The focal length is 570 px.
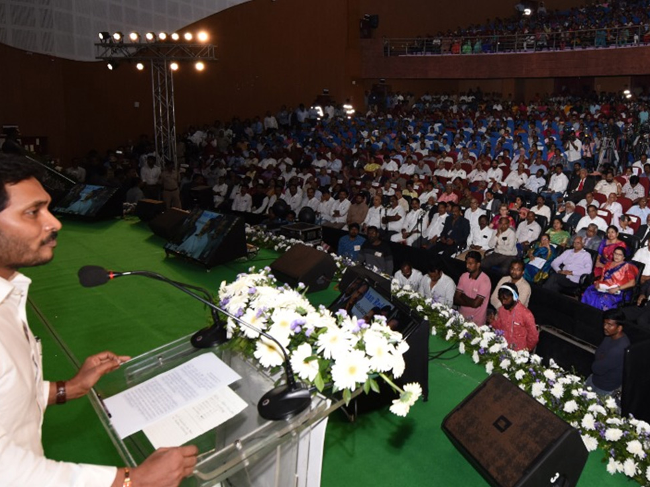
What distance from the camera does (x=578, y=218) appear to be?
8.34 meters

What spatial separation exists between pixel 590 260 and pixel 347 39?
15.5 m

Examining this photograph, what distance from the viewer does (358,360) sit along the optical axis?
1817mm

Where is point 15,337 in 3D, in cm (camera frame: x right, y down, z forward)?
(-68, 21, 123)

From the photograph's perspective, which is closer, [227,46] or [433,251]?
[433,251]

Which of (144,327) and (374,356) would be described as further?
(144,327)

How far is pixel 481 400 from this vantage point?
2706 millimetres

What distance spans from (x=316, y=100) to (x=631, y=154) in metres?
10.4

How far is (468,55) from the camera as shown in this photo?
1845 cm

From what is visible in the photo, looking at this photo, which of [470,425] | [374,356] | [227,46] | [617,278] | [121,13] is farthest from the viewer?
[227,46]

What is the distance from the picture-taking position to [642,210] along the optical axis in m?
8.39

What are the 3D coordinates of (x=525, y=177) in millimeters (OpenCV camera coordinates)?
(3801, -1270, 10986)

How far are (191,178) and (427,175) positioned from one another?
16.9ft

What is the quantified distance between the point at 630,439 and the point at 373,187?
26.3 ft

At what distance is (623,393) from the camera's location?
4270 millimetres

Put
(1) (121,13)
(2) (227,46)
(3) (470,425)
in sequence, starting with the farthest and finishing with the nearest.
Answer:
(2) (227,46)
(1) (121,13)
(3) (470,425)

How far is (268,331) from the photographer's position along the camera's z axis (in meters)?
2.01

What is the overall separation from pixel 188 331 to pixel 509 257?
16.1ft

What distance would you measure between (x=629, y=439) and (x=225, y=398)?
7.04 ft

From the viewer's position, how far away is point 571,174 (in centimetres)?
1077

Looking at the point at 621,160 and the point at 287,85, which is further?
the point at 287,85

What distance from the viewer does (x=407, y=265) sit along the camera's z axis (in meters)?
6.69

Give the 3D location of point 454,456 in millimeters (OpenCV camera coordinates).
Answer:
(612, 1015, 2787)
